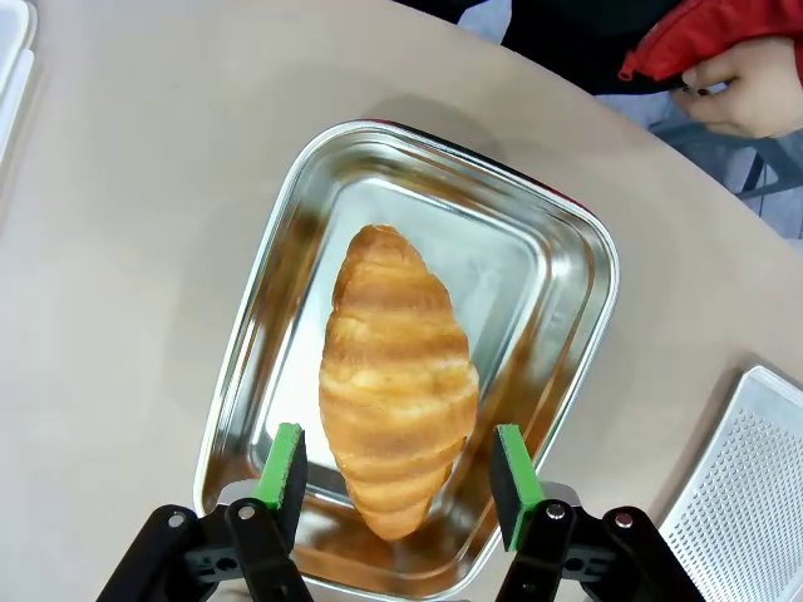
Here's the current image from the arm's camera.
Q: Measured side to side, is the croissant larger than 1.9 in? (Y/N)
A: Y
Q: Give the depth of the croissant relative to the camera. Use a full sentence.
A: The croissant has a depth from the camera of 6.7 in.
